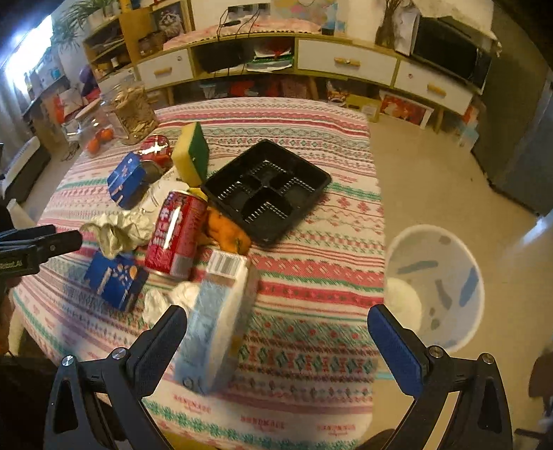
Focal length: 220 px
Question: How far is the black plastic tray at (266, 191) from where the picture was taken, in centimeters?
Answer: 25.0cm.

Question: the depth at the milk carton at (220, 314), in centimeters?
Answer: 14.6cm.

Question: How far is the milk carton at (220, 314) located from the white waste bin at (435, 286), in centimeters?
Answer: 38.0cm.

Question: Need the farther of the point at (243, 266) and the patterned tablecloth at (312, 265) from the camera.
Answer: The patterned tablecloth at (312, 265).

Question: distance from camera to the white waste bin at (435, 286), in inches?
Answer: 12.3in.

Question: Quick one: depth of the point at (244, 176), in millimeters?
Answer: 276mm.

